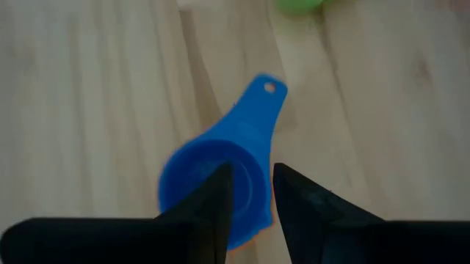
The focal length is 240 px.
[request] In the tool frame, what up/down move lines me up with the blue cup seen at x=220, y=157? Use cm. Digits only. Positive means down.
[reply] +2.2
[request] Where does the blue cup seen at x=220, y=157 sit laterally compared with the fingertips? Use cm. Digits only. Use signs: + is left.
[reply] +2.2
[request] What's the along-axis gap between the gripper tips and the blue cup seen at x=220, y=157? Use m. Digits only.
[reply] 0.066
